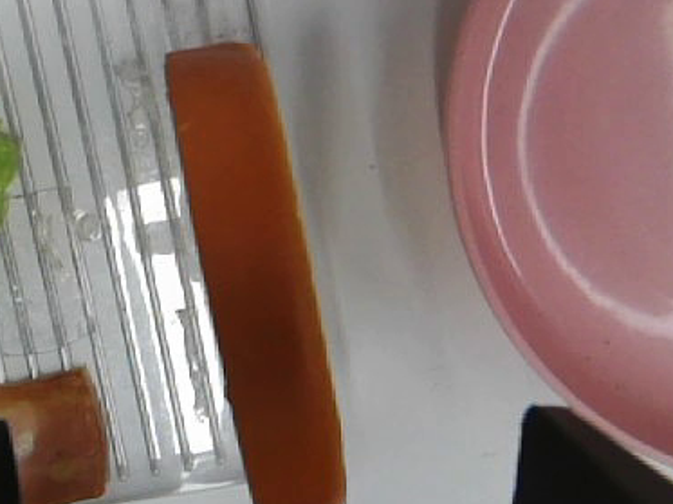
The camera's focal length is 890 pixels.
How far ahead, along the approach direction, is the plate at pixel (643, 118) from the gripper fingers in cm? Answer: about 16.9 centimeters
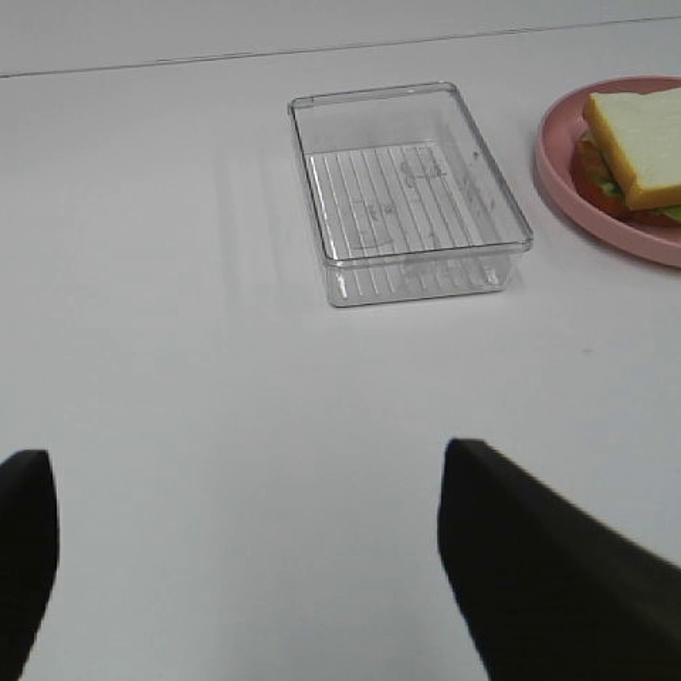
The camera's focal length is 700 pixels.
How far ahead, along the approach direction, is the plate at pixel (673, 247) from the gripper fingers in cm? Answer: about 33.9 centimeters
